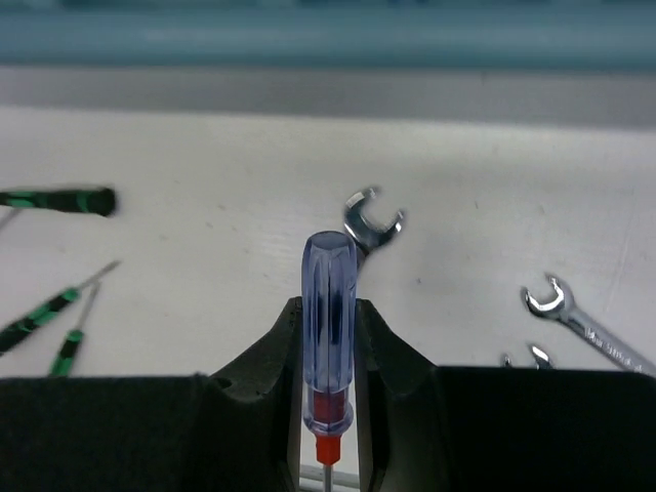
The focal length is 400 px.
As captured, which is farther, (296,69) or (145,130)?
(145,130)

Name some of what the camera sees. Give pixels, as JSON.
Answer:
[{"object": "translucent blue-handled screwdriver", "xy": [329, 292]}]

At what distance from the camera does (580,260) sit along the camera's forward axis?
22.1 centimetres

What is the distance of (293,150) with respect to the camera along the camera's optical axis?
0.789 feet

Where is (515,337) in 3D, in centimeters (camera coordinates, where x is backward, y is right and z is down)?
(-23.7, 10.8, 5.3)

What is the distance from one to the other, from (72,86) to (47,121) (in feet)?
0.10

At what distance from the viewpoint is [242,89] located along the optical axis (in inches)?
9.38

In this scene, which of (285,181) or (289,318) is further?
(285,181)

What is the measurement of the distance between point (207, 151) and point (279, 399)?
0.711 feet

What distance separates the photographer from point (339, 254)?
5.31 inches

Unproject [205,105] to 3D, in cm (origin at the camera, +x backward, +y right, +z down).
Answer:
(-24.5, -7.8, -8.8)

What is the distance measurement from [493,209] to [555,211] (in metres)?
0.03

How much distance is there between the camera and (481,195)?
22.4 cm

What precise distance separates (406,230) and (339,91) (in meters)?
0.09

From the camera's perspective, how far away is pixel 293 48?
0.14m

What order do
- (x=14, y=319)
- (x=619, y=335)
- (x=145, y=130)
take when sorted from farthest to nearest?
(x=14, y=319) → (x=145, y=130) → (x=619, y=335)

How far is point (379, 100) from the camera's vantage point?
0.22 m

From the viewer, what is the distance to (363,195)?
23.7 cm
